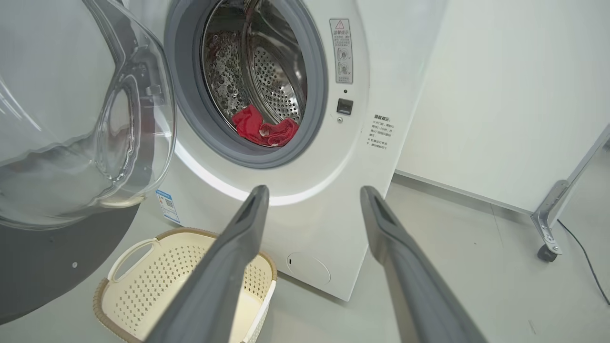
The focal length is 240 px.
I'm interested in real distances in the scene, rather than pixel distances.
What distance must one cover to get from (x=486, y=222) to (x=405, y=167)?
0.33 meters

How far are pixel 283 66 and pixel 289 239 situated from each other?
1.613 feet

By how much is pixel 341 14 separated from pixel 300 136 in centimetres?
16.9

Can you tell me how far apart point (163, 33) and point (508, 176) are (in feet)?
3.37

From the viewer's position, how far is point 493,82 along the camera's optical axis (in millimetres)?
661

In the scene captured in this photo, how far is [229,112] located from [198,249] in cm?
31.7

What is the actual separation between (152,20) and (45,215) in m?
0.34

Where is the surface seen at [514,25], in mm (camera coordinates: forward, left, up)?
(580, -545, 375)

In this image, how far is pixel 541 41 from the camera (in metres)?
0.57

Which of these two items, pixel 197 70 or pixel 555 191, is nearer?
pixel 197 70

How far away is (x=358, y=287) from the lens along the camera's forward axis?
0.56 m

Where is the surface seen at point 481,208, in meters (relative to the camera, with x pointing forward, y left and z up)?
(0.888, -0.677, -0.150)

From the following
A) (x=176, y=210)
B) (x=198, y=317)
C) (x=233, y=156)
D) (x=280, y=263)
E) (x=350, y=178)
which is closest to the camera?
(x=198, y=317)

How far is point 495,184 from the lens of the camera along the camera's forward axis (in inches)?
31.38

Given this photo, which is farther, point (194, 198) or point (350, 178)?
point (194, 198)

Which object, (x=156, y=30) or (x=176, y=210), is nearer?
(x=156, y=30)

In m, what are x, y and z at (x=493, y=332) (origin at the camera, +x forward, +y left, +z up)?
(0.504, -0.424, -0.366)

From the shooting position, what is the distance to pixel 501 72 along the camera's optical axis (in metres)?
0.64

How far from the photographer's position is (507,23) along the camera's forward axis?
0.58 metres

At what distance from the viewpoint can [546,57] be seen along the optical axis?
58.0 cm

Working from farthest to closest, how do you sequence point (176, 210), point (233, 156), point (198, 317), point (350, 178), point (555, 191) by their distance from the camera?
1. point (555, 191)
2. point (176, 210)
3. point (233, 156)
4. point (350, 178)
5. point (198, 317)

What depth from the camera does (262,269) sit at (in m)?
0.47

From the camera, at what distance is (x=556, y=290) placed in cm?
60.7
